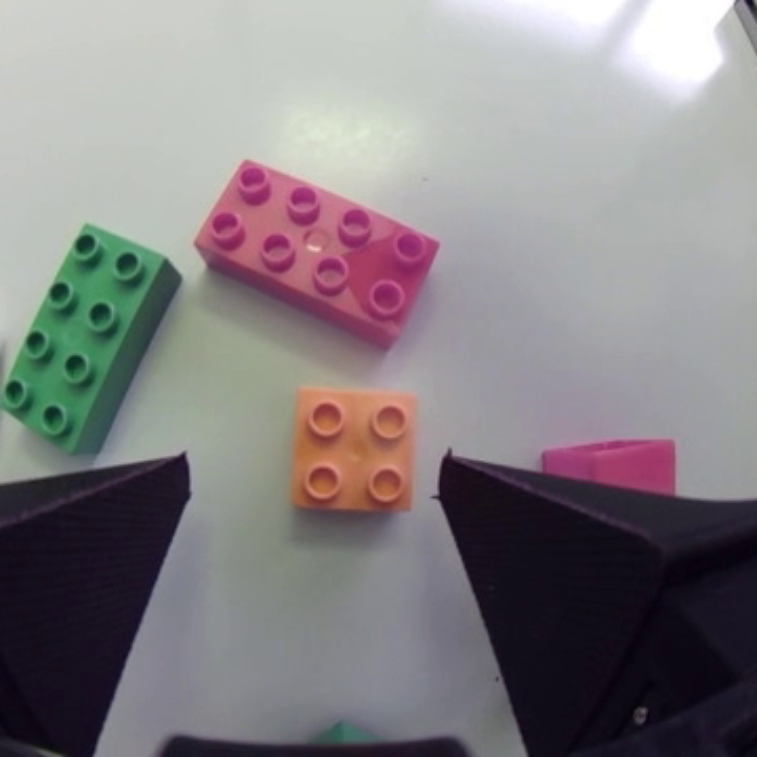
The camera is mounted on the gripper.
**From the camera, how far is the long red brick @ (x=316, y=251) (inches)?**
Around 5.1 inches

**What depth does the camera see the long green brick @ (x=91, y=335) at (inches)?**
Around 4.9 inches

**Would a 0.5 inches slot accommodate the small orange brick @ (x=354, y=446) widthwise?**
No

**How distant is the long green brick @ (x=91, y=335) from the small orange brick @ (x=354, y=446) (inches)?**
Around 3.1 inches

